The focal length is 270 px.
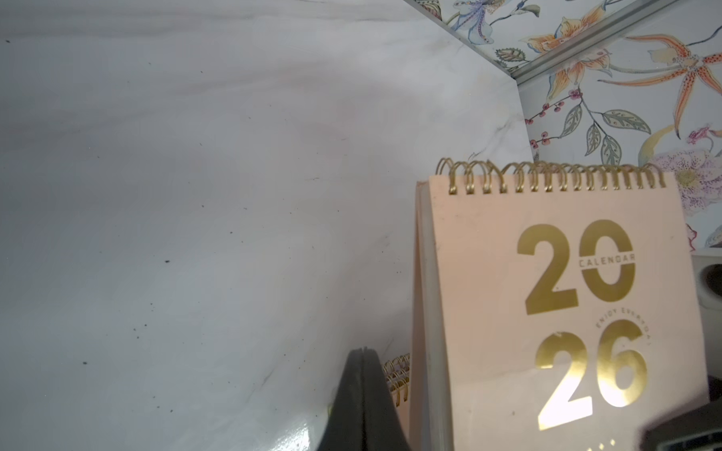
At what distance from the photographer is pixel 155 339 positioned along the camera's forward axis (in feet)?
0.533

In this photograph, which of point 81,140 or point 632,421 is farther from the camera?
point 81,140

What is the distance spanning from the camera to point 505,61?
2.138 ft

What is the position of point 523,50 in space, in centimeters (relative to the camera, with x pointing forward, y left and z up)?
(62.0, -38.6, 39.0)

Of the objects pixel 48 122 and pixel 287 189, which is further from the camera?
pixel 287 189

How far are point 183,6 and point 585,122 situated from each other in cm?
78.0

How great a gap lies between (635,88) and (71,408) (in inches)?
35.49

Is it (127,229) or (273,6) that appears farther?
(273,6)

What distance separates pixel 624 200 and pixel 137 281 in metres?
0.264

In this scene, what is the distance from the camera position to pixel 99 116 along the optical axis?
161 millimetres

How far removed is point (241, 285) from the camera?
19.6cm

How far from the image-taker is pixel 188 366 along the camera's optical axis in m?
0.171

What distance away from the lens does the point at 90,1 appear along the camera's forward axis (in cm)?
16.7

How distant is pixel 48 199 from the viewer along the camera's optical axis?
14.3cm

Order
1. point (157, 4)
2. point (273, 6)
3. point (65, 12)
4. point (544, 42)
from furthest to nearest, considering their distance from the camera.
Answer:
point (544, 42)
point (273, 6)
point (157, 4)
point (65, 12)

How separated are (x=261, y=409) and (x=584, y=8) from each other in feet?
2.654

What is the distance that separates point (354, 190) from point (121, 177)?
180mm

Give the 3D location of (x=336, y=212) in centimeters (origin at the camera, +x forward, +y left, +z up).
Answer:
(26.0, 2.3, 1.3)

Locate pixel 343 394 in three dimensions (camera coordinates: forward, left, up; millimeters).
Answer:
(74, 5, -43)

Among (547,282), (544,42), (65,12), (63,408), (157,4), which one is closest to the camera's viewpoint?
(547,282)

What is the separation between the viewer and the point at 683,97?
1.636 ft

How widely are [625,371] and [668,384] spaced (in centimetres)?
2.6

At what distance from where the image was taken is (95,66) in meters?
0.164
